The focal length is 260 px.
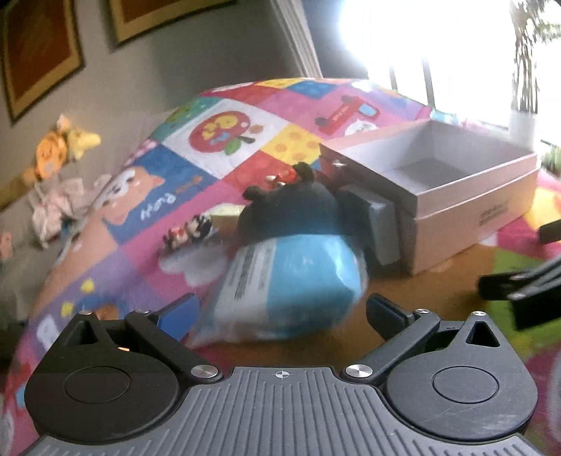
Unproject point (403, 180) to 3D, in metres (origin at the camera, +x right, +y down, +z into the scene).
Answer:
(0.165, -0.068, 0.323)

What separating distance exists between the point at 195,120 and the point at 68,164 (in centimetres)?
102.9

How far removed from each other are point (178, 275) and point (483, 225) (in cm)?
30.5

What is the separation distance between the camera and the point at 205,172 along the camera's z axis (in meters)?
0.44

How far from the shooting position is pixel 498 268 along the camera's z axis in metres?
0.16

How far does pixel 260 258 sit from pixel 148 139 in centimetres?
50.0

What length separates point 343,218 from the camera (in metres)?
0.21

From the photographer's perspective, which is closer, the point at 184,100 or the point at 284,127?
the point at 284,127

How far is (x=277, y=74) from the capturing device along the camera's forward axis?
3.493 ft

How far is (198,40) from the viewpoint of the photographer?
3.551 feet

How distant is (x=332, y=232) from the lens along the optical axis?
194 mm

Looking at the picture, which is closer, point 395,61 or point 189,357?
point 189,357

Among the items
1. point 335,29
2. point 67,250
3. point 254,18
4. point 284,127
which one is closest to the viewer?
point 67,250

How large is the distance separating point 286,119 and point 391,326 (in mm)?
484

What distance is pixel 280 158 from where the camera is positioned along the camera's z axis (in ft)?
1.47

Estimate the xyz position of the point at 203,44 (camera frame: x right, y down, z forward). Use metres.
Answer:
(-0.414, -1.001, 1.099)

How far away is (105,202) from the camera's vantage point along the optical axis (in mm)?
377

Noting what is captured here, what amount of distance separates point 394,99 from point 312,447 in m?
0.68

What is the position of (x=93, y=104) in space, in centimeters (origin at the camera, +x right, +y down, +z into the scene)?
(-105.3, -71.5, 106.4)

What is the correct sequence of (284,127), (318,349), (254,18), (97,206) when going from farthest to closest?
(254,18)
(284,127)
(97,206)
(318,349)

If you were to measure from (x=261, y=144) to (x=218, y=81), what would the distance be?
3.372ft

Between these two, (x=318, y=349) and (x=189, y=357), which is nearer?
(x=189, y=357)

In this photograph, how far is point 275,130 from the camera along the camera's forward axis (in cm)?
48.7
